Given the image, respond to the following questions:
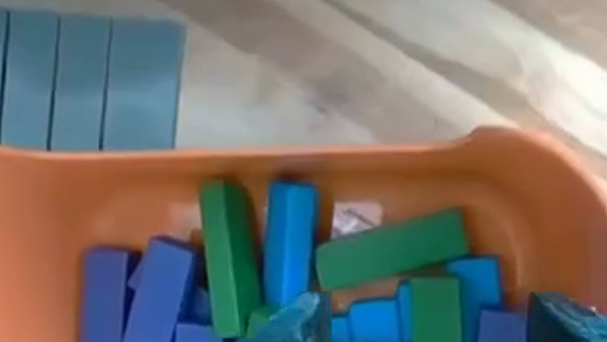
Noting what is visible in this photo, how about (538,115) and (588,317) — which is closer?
(588,317)

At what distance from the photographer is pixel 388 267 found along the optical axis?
29.8 centimetres

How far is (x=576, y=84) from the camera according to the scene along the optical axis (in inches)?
11.42

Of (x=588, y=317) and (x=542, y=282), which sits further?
(x=542, y=282)

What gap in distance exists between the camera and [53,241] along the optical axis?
0.336 meters

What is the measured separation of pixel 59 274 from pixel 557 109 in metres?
0.267

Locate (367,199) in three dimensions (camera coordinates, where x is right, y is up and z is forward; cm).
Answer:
(3.3, -1.4, 31.3)

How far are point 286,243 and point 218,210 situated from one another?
3.7cm

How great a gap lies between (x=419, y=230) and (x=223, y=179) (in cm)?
10.0

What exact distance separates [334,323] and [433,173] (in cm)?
8.8

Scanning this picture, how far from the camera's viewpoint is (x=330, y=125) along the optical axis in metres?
0.323

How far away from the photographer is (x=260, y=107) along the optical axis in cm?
33.4

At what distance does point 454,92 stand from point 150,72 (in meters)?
0.164

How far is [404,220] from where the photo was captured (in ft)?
0.978

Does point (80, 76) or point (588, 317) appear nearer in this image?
point (588, 317)

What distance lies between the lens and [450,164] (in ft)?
0.891

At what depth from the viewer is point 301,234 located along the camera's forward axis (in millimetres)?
306

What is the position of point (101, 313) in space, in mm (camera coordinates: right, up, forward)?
(-105, -76, 339)

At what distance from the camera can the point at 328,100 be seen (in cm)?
32.4

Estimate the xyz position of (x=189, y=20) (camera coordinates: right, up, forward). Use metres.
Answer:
(-0.059, 0.079, 0.347)

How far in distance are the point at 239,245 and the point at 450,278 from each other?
10.4cm
